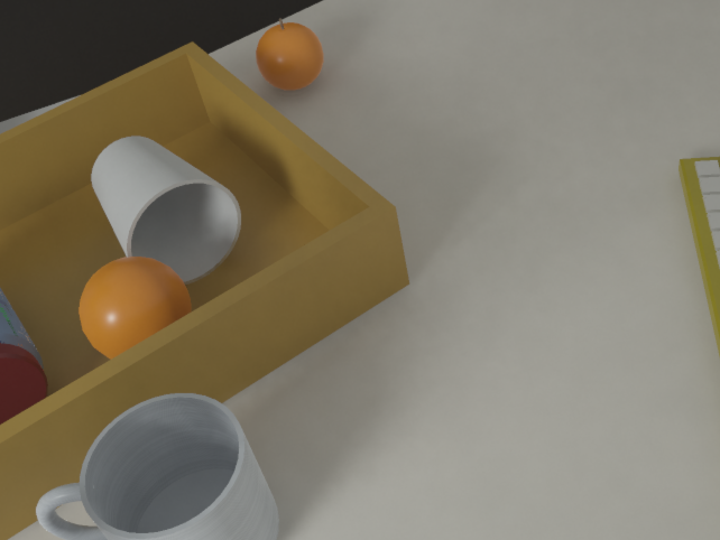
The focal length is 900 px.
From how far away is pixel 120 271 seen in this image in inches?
23.31

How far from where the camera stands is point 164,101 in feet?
2.584

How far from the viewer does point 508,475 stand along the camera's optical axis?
528 mm

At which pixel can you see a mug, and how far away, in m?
[167,489], 0.557 m

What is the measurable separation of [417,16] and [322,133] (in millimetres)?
198

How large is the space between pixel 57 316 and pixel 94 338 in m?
0.102

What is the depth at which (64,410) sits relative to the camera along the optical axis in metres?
0.524

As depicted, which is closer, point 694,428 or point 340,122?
point 694,428

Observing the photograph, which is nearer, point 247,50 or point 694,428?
point 694,428

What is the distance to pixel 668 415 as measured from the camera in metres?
0.538

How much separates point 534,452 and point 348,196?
21.5 centimetres

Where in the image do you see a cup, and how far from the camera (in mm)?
[176,217], 716 mm

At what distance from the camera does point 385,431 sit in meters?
0.564

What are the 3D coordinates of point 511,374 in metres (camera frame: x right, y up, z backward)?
(0.099, -0.068, -0.579)

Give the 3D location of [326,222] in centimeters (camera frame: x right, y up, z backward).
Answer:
(-2.5, 3.7, -69.2)

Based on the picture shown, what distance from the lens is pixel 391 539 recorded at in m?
0.512

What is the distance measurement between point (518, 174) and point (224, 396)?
0.965 ft

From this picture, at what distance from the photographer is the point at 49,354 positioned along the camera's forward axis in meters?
0.653
